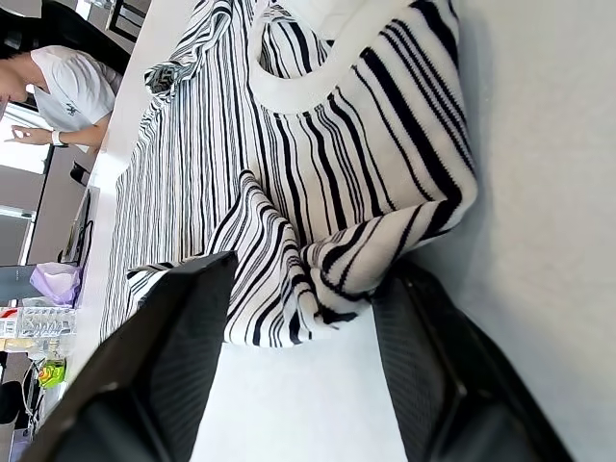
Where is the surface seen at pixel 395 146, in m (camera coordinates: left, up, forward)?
(-0.026, 0.031, 0.091)

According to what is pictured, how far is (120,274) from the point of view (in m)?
0.350

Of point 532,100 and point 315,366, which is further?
point 315,366

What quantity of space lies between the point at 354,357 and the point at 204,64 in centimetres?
28.0

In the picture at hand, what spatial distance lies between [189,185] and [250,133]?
9.4 centimetres

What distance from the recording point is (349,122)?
109mm

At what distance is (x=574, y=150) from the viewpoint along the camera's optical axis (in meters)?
0.070

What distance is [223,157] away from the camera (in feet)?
0.646

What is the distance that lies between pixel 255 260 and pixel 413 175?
8.1 cm

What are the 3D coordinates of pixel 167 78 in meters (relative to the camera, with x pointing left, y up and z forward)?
(0.147, 0.175, 0.302)

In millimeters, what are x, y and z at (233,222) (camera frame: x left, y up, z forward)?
(44, 14, 165)

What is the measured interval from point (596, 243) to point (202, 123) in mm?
252

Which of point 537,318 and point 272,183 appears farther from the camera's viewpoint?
point 272,183

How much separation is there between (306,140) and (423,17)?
0.201ft

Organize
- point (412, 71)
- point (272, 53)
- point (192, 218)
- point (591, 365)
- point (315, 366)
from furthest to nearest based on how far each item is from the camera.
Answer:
point (192, 218)
point (272, 53)
point (315, 366)
point (412, 71)
point (591, 365)

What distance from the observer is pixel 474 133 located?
8.4 centimetres

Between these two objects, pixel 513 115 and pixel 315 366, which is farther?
pixel 315 366

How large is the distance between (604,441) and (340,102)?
0.122m

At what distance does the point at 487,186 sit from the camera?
80 mm

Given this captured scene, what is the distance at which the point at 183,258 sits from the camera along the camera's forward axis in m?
0.220

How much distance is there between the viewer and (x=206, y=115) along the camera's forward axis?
0.775 ft

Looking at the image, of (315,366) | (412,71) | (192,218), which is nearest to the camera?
(412,71)

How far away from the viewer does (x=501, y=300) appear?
0.075m
